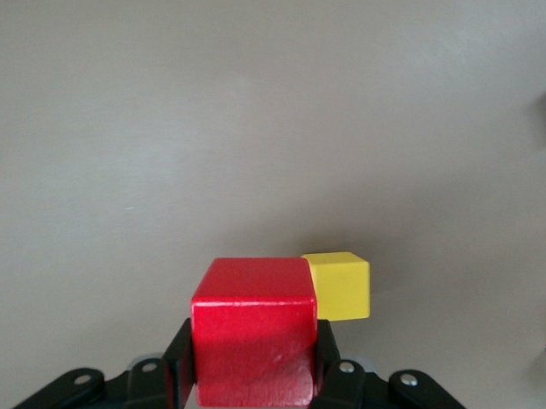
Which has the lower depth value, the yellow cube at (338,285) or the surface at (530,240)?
yellow cube at (338,285)
